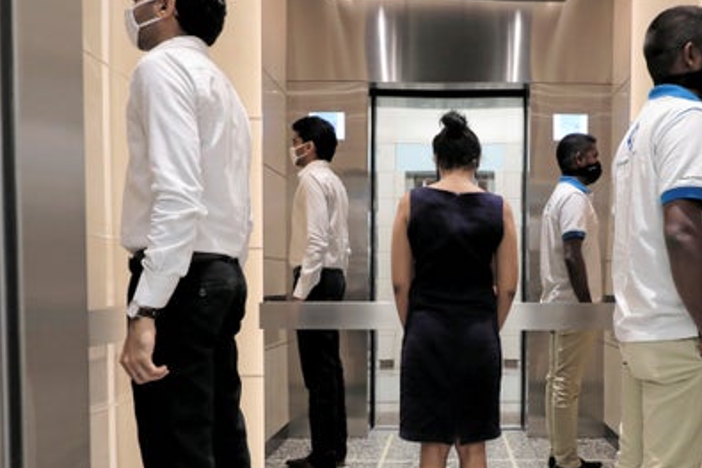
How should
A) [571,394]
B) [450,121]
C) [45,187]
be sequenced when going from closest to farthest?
[45,187] → [450,121] → [571,394]

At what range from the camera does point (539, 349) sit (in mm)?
3080

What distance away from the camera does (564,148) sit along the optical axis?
3024 mm

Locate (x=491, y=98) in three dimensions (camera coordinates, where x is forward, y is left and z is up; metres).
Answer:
(3.30, -0.70, 0.66)

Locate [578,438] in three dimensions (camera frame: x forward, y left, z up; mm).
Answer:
(2979, -1082, -974)

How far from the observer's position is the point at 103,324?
7.49 ft

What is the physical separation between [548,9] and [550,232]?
1.06 metres

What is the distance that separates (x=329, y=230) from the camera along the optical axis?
313 centimetres

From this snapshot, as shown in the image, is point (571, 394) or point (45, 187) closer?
point (45, 187)

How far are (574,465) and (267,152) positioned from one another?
1.98 metres

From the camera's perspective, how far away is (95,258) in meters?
2.28

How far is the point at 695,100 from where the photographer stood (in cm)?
176

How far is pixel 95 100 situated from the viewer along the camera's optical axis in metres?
2.34

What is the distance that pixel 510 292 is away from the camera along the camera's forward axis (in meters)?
2.39

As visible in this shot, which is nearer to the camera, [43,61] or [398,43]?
[43,61]

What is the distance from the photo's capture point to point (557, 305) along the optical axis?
280 centimetres

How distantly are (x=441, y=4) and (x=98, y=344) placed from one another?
2.14 metres

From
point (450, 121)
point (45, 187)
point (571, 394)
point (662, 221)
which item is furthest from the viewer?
point (571, 394)

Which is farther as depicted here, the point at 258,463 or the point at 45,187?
the point at 258,463

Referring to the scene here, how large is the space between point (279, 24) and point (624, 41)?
5.00ft

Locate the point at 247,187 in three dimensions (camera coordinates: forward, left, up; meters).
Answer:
(2.00, 0.28, 0.12)

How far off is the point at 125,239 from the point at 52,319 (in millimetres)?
714

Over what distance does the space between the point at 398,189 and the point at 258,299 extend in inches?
31.4
